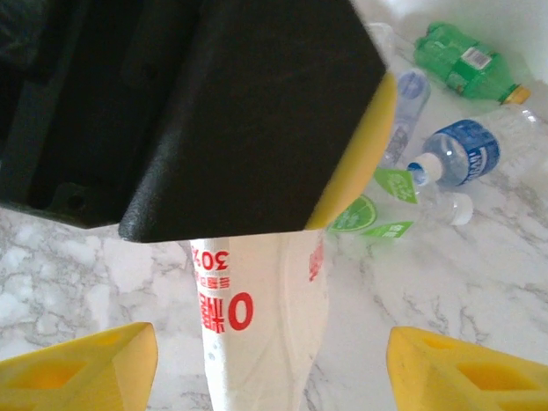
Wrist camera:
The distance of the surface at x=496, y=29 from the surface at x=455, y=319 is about 15 inches.
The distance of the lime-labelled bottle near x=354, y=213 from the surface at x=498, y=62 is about 13 inches.
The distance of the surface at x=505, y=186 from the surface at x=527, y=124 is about 3 inches.
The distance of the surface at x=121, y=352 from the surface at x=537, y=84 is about 23 inches.
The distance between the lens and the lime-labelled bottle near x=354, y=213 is 12 inches.
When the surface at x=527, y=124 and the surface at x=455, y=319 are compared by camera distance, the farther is the surface at x=527, y=124.
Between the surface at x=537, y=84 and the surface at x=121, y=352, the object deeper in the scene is the surface at x=537, y=84.
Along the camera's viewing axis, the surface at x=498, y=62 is 17 inches out.
